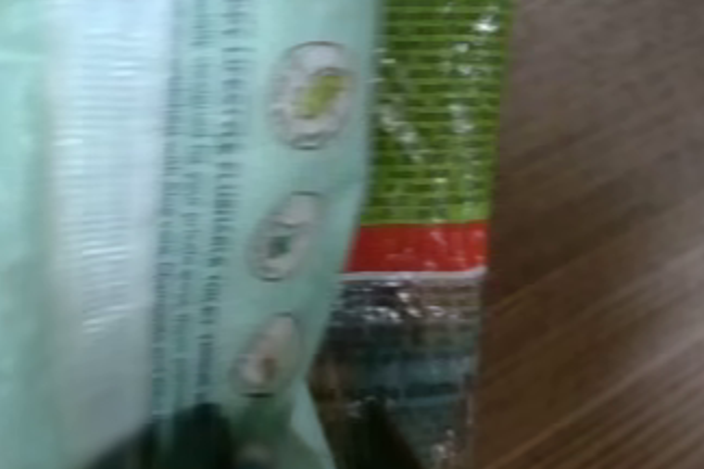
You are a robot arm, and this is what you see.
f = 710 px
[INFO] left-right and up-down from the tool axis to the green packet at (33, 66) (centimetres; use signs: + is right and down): -3, -5
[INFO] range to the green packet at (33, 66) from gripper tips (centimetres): 6
